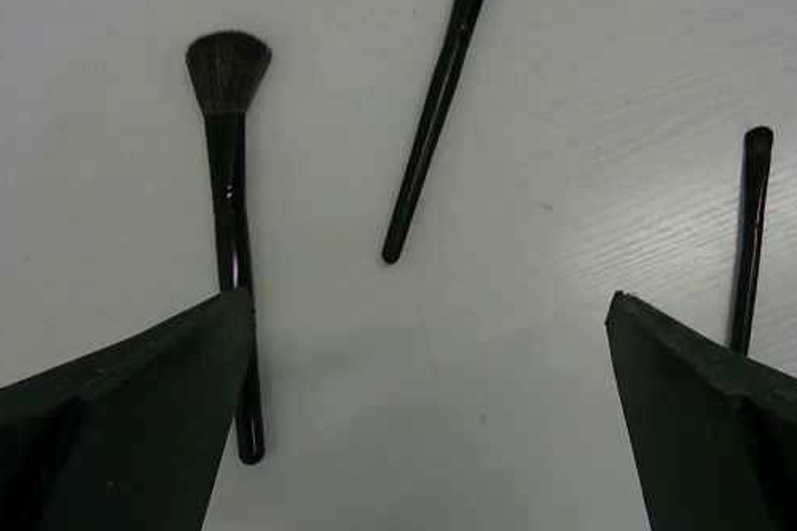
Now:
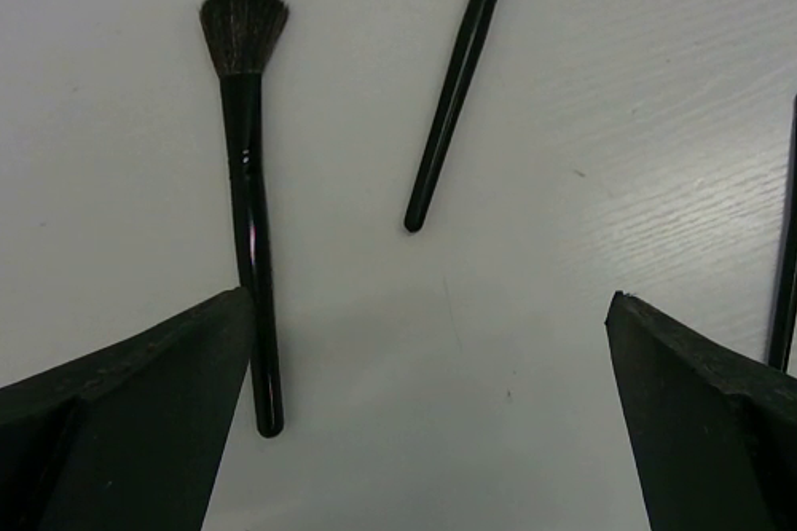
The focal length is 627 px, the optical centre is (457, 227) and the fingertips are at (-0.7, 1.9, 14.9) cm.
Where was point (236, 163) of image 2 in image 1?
[220, 198]
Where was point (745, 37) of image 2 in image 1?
[698, 81]
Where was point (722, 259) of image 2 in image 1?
[681, 286]
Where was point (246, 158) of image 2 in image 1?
[229, 193]
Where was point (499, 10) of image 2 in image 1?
[471, 55]
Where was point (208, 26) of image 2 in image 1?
[193, 67]
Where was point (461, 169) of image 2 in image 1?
[436, 203]
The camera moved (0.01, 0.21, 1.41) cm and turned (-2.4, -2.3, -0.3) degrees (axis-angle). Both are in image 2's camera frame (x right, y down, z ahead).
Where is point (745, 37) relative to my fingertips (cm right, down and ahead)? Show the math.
In image 1: (698, 81)
Lens distortion: small
Without the rotation = (698, 81) rotated by (2.4, 2.3, 0.3) degrees = (731, 52)
Parallax in y = 52 − 37 = 15 px
Pixels from centre = 52 − 227 = -175 px
Depth = (focal length × move down − pixels from centre × move ahead) ÷ parallax = (627 × 0.21 − (-175) × 1.41) ÷ 15 = (131.67 − (-246.75)) ÷ 15 = 378.42 ÷ 15 = 25.2 cm
Right of the camera ≈ 11.8 cm
Down from the camera ≈ -7.7 cm
Offset = (right, down, depth) − fingertips = (11.8, -7.7, 25.2) − (-0.7, 1.9, 14.9) = (12.5, -9.6, 10.3) cm
Between the fingers? no
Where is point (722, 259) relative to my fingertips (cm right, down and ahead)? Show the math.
In image 1: (681, 286)
Lens distortion: small, but the point shifts too little to triangulate reliably
Estimated depth ≈ 24.3 cm
Right of the camera = (x − centre x) × depth ÷ focal length = (722 − 457) × 24.3 ÷ 627 = 10.3 cm
Down from the camera = (y − centre y) × depth ÷ focal length = (259 − 227) × 24.3 ÷ 627 = 1.2 cm
Offset = (right, down, depth) − fingertips = (10.3, 1.2, 24.3) − (-0.7, 1.9, 14.9) = (11.0, -0.7, 9.4) cm
Between the fingers? no
